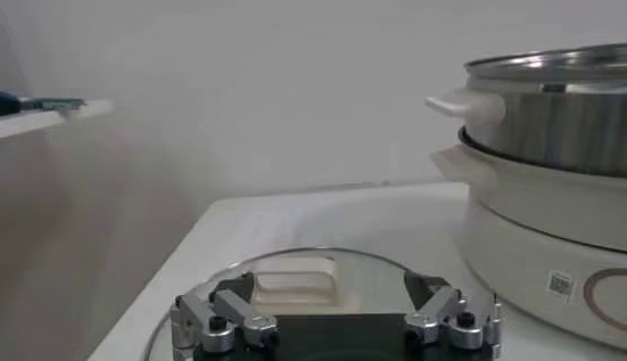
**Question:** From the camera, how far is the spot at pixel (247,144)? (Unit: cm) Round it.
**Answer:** approx. 69 centimetres

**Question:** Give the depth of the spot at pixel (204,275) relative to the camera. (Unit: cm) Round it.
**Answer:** approx. 46 centimetres

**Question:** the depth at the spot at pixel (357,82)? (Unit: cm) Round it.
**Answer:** approx. 64 centimetres

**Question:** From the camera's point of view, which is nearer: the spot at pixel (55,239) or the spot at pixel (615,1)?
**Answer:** the spot at pixel (615,1)

